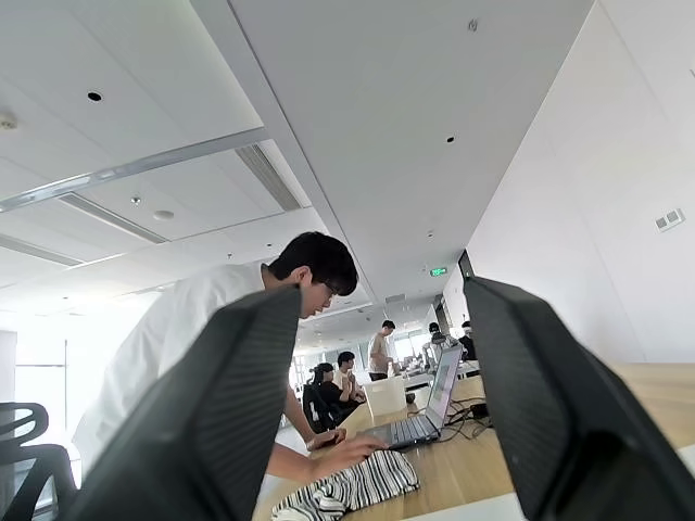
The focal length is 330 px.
Q: I need the actual distance from pixel [539, 320] to pixel [88, 45], not the on-screen one.
A: 1.662 m
Q: Identify the one closer to the camera: pixel [449, 47] or pixel [65, 38].
A: pixel [65, 38]
Q: distance camera pixel [45, 28]
A: 1.045 m
Q: am i right that pixel [323, 437] is further from camera than pixel [539, 320]
A: yes
Q: If I'm looking through this camera, how far away is pixel [88, 45]?
A: 1.126 m
Q: how far is pixel [65, 38] from pixel [323, 437] in real life
A: 1.580 m
Q: How much is the distance from pixel [45, 28] to pixel [343, 40]?
A: 1.001 m
Q: How far back from the lens is pixel [343, 40]?
A: 1.246 m
